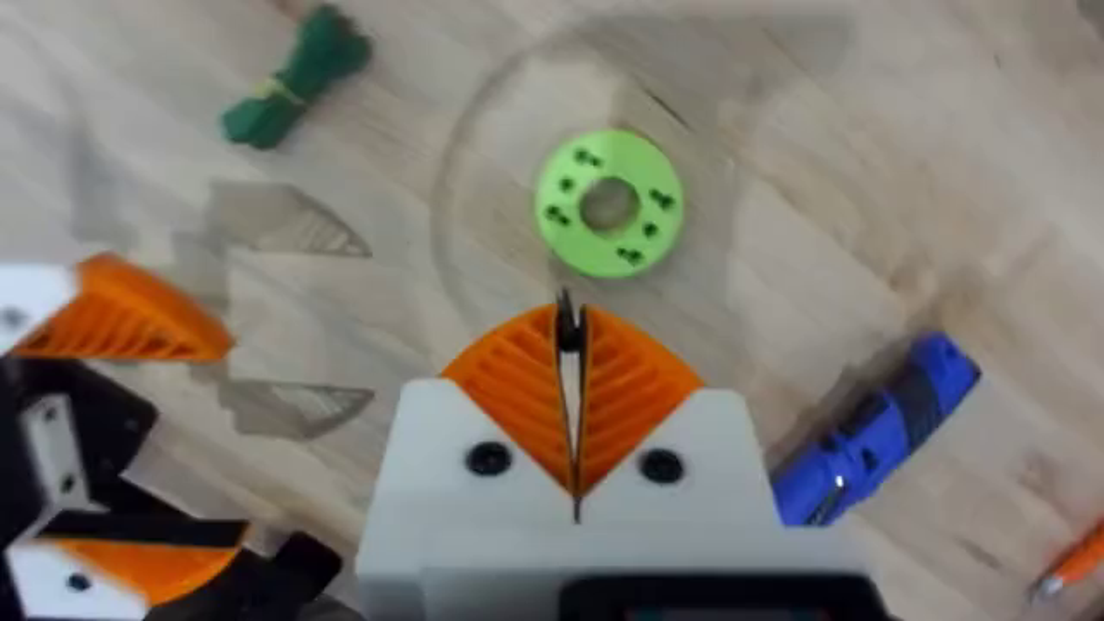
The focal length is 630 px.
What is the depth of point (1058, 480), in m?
0.46
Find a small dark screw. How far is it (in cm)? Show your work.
Location: (489, 459)
Edges: (466, 458), (511, 458)
Apparent span = 511 - 466 = 45 px
Physical span ≈ 1.0 cm
Distance from the camera = focal length × physical span / apparent span = 630 × 1.0 / 45 = 14.0 cm
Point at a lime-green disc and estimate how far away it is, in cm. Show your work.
Location: (608, 154)
Edges: (535, 203), (682, 203)
Apparent span = 682 - 535 = 147 px
Physical span ≈ 8.9 cm
Distance from the camera = focal length × physical span / apparent span = 630 × 8.9 / 147 = 38.1 cm
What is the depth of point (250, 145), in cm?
37.2
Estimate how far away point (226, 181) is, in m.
0.40
